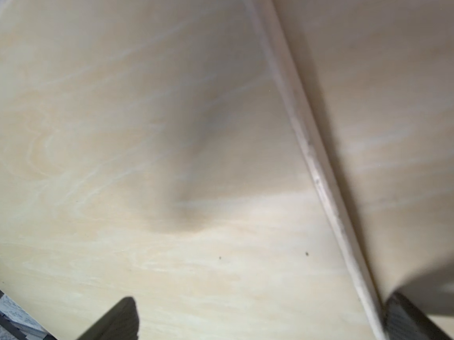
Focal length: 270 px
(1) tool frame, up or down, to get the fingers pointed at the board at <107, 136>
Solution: up
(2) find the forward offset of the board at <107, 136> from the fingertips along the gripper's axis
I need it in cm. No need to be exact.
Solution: 3 cm
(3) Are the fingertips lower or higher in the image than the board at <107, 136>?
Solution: lower
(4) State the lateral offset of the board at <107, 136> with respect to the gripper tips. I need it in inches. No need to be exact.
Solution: left: 2 in
